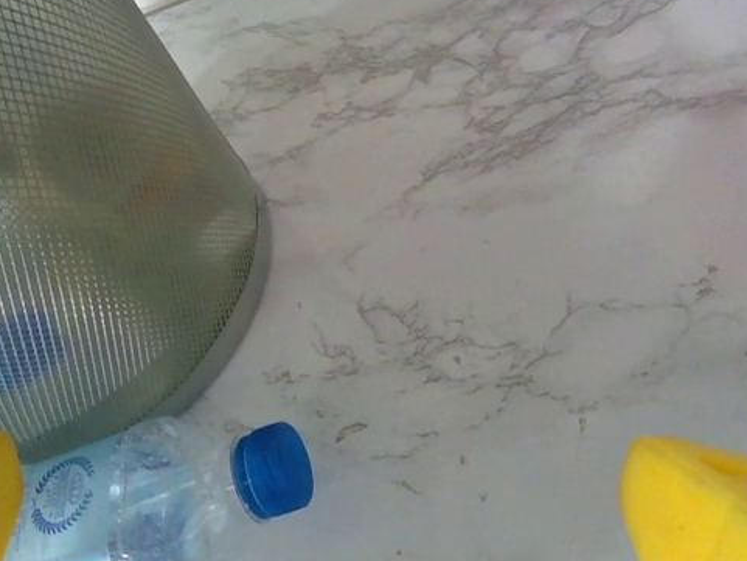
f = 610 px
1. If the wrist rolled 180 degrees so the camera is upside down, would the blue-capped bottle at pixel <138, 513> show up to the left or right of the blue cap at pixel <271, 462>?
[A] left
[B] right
[B] right
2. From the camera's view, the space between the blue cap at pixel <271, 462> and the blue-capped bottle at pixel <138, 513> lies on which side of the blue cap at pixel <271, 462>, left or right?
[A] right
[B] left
[B] left
